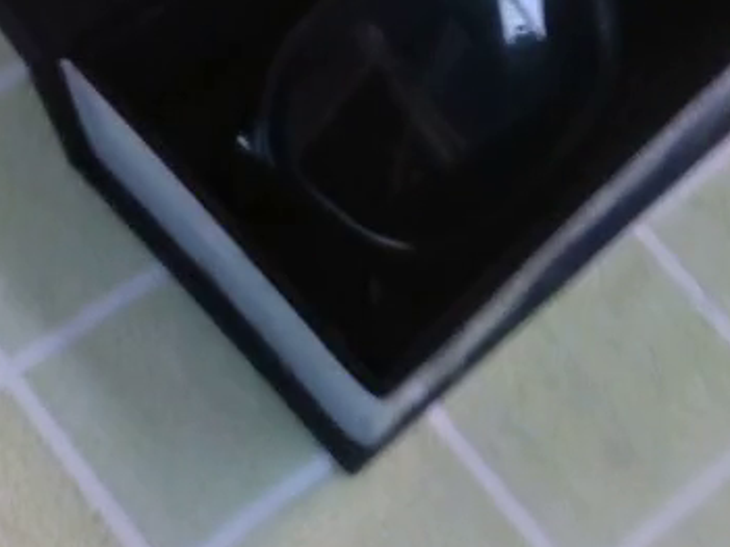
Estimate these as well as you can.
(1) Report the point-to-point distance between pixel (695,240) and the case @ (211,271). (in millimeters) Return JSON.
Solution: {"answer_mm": 79}
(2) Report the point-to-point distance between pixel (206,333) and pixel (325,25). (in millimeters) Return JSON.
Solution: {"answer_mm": 53}
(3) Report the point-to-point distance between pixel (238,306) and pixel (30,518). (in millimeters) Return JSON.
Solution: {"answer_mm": 43}
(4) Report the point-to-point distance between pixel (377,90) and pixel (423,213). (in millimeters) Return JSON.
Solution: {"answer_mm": 18}
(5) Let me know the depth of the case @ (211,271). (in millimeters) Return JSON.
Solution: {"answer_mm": 186}
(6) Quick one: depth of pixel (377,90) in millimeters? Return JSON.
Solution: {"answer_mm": 173}
